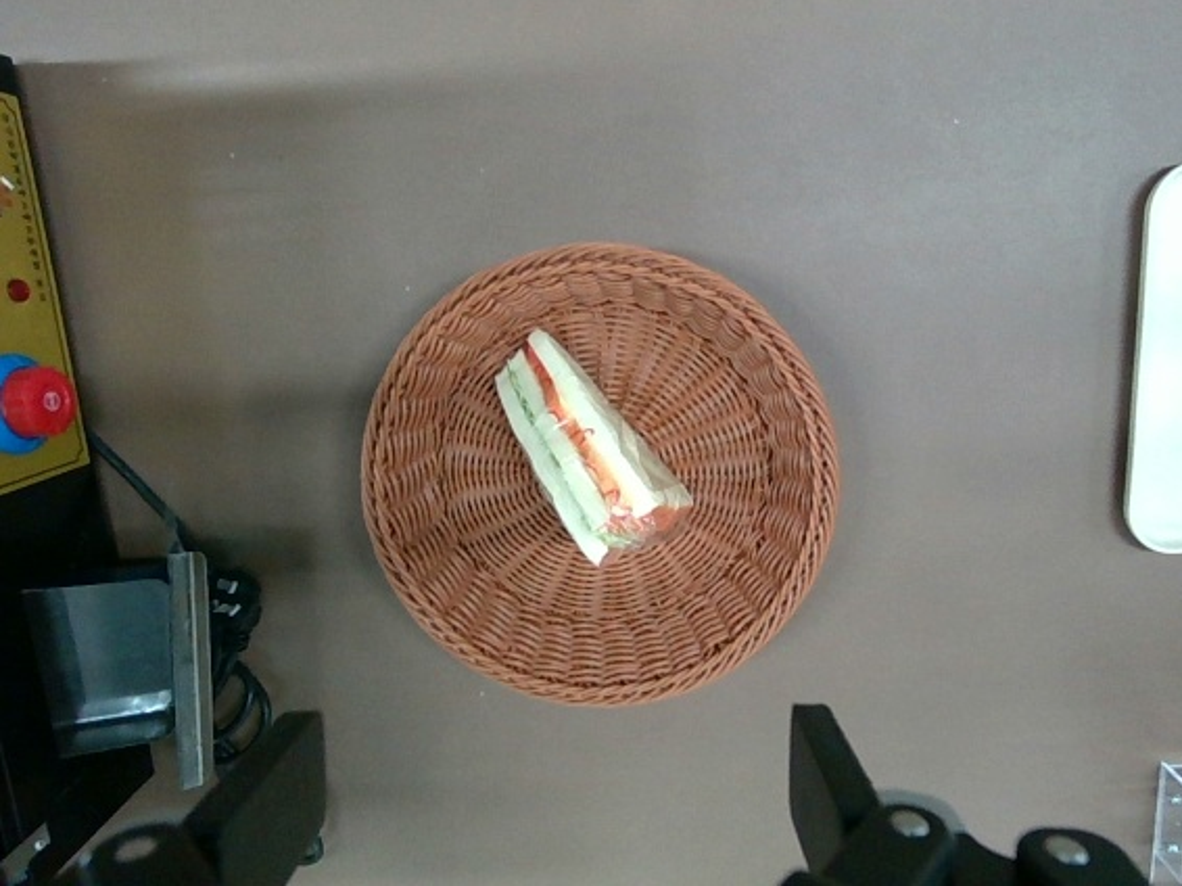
**Question:** What's the depth of the round woven wicker basket @ (x=694, y=362) in this frame (inches)?
**Answer:** 20.6

**Question:** More than 24 inches wide: is that true of the round woven wicker basket @ (x=694, y=362)? True or false?
**Answer:** False

